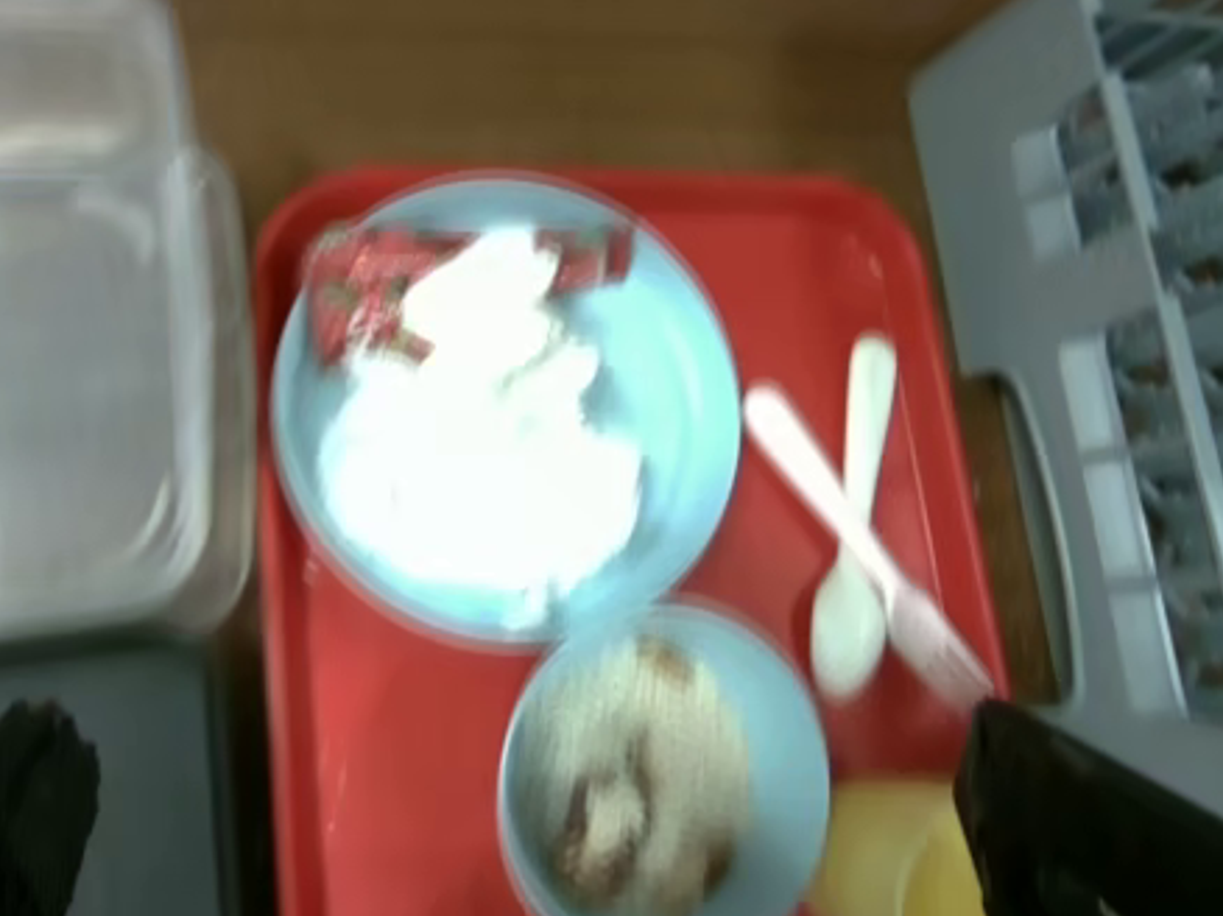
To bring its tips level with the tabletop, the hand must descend 24.5 cm.
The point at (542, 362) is 1.5 cm above the tabletop.
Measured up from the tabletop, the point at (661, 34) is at 0.0 cm.
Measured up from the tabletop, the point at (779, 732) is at 1.7 cm.
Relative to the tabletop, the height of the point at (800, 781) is 2.2 cm.
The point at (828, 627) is 0.0 cm above the tabletop.
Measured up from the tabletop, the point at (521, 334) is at 2.4 cm.
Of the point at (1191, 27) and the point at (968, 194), the point at (968, 194) is lower.
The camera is 34.4 cm above the tabletop.
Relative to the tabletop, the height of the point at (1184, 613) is 5.7 cm.
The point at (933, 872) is 6.7 cm above the tabletop.
